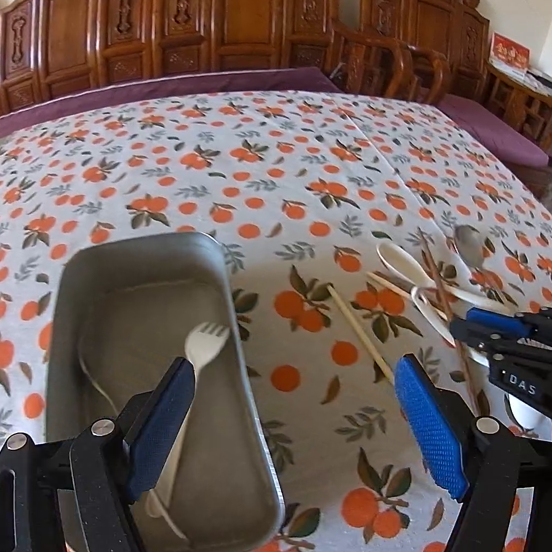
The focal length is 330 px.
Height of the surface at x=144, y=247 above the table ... 4.5 cm
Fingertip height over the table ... 9.5 cm
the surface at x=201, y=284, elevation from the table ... 0.0 cm
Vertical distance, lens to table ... 21.7 cm
